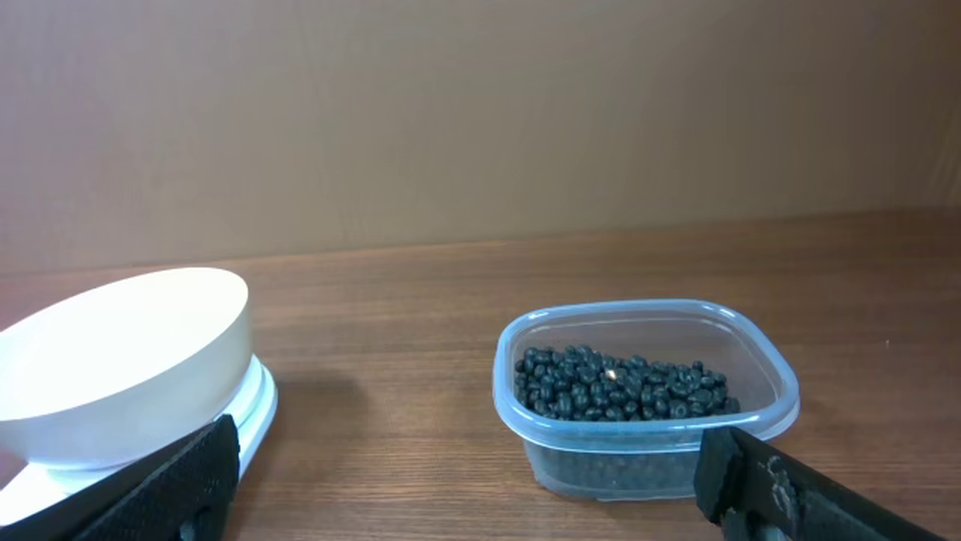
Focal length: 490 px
**The gripper needs to line up with the round plain white bowl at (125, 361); what side-to-side move does that take? Answer in inches. Count right as positive.**
-10.6

**What lateral offset separates the scale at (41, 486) from the gripper's fingertips? Answer in inches. Use signs: + is right.**
-11.0

**how far up or down should you move the gripper, in its own frame, to line up on the scale? Answer in inches. Use signs: + is down.**
7.3

**i need the depth for the round plain white bowl
Answer in inches.**
14.5

**What's the along-axis gap between the gripper tips and the scale? Answer in inches.**
5.9

